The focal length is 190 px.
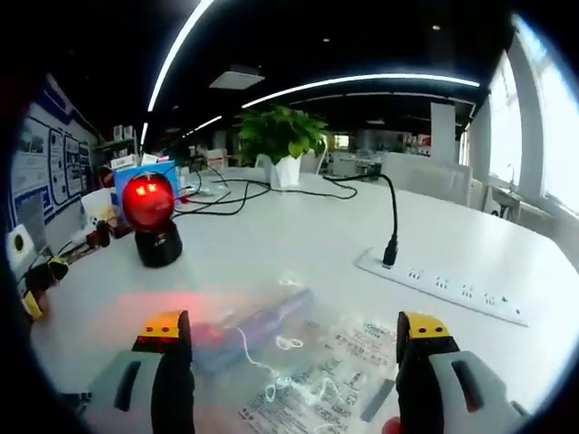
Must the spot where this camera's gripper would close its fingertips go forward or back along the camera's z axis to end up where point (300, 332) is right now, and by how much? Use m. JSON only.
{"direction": "forward", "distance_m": 0.023}

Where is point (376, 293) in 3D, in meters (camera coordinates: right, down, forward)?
(0.086, 0.080, 0.196)

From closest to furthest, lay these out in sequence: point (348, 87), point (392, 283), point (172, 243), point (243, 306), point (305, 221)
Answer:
point (243, 306) → point (392, 283) → point (172, 243) → point (305, 221) → point (348, 87)

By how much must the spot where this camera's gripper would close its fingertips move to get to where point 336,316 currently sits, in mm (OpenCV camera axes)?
(22, 35, 40)

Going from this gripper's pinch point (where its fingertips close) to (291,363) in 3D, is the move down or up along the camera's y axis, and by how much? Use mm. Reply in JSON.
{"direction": "down", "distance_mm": 53}

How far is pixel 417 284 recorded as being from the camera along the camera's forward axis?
20.1 cm

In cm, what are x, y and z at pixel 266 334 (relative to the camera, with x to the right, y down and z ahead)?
(-3.1, 9.8, 14.6)

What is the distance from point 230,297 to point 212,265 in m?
0.075

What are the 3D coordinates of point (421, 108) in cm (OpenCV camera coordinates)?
(331.0, -316.2, 382.5)

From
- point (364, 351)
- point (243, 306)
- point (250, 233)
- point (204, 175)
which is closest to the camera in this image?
point (364, 351)

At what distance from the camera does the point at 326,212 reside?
441mm

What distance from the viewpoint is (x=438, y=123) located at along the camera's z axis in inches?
133.67

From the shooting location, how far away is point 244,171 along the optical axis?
1203mm

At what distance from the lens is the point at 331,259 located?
265 millimetres

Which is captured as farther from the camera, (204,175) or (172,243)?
(204,175)

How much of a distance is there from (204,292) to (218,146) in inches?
254.50

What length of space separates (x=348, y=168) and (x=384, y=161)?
3.548 metres

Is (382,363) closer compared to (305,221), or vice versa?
(382,363)

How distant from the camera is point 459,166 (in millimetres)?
589

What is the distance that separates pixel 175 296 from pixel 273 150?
0.549 metres

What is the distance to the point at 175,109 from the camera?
395.7cm

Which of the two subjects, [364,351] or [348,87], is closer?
[364,351]

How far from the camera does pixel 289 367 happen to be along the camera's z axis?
0.379ft

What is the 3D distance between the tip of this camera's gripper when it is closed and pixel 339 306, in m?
0.067

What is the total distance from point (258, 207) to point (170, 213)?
26.1cm

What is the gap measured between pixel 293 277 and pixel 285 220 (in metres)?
0.187

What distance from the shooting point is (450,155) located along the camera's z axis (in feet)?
11.442
